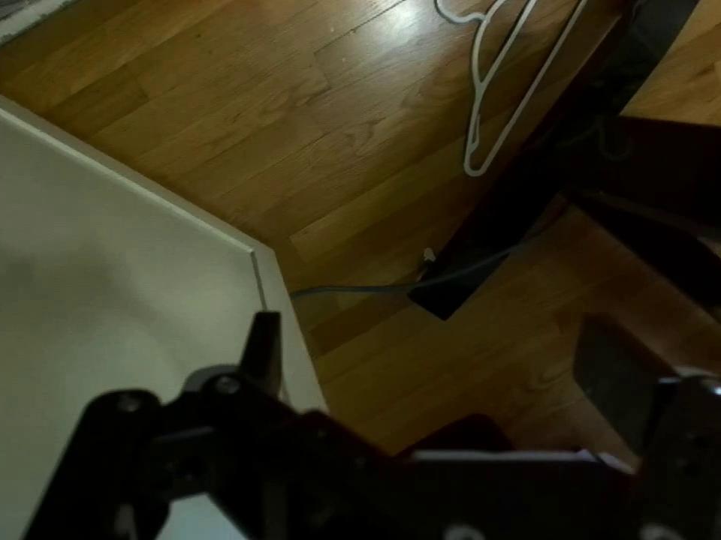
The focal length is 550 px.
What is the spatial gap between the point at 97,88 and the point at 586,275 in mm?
899

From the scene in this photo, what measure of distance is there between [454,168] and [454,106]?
9.9 cm

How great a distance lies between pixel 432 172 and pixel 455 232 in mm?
119

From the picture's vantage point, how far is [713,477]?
3.44 inches

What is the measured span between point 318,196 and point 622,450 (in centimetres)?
88.2

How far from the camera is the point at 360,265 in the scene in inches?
37.64

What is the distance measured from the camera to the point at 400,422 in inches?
42.58

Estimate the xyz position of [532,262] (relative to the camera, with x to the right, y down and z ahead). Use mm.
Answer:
(312, -14, 1035)

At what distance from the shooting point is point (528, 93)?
0.927 meters

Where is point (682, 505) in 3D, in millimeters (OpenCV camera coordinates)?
(44, 32, 79)

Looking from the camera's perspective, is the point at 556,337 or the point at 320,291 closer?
the point at 320,291

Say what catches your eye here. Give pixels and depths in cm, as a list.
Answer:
- wood floor [325, 172]: 89.1 cm

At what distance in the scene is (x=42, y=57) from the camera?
743mm

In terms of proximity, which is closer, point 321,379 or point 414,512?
point 414,512

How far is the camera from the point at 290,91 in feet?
2.752

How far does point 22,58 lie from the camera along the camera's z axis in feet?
2.418

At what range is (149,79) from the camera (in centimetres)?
78.6

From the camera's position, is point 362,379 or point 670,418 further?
point 362,379
